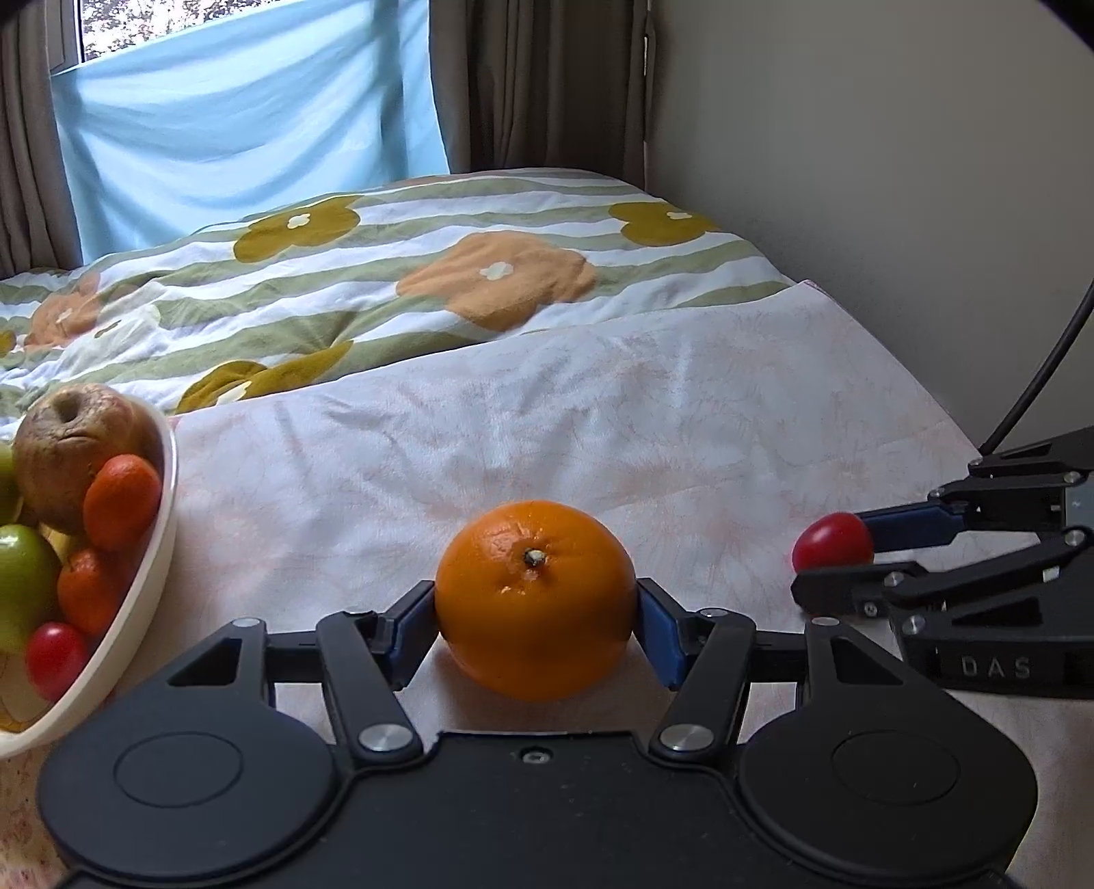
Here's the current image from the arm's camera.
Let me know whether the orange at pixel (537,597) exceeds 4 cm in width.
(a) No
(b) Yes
(b)

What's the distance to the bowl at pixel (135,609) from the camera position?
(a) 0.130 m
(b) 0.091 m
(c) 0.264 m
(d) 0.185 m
(a)

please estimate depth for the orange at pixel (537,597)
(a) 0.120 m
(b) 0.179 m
(a)

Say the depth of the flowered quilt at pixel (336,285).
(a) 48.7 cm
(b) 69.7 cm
(b)

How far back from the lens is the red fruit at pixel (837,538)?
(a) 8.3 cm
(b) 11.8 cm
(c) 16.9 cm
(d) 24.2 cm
(c)

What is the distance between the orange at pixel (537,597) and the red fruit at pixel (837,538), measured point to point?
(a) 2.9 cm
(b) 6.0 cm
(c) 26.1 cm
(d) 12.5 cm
(d)

